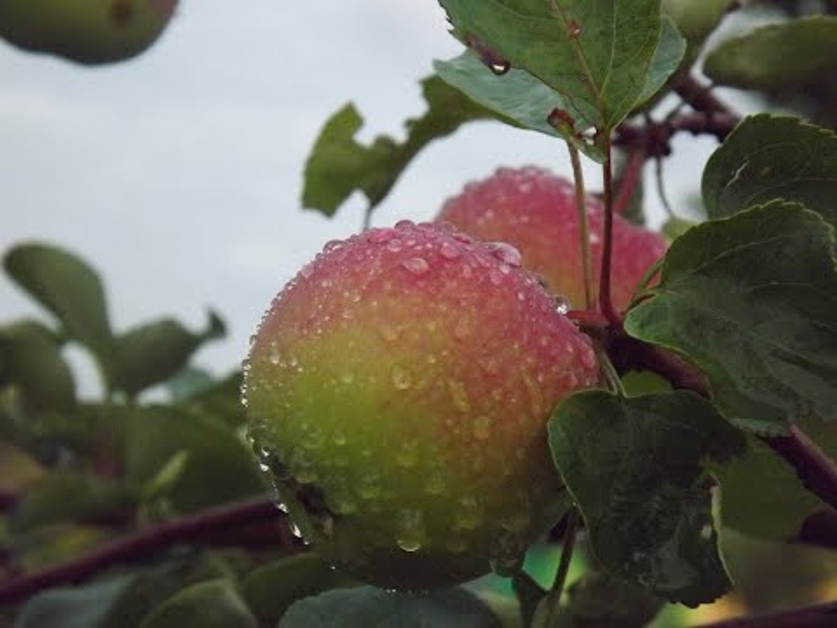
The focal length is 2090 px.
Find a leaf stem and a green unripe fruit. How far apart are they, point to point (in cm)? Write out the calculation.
Leaf stem: pixel (607, 238), depth ≈ 36.8 cm
Green unripe fruit: pixel (414, 403), depth ≈ 35.1 cm
Gap across the image ≈ 4.4 cm
Depth gap = 36.8 − 35.1 = 1.7 cm
Distance = √(gap across the image² + depth gap²) = √(4.4² + 1.7²) = 4.7 cm
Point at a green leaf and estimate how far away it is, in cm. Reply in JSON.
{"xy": [647, 485], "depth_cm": 35.8}
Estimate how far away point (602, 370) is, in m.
0.37
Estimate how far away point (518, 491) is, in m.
0.36
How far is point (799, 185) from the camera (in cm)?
37.9
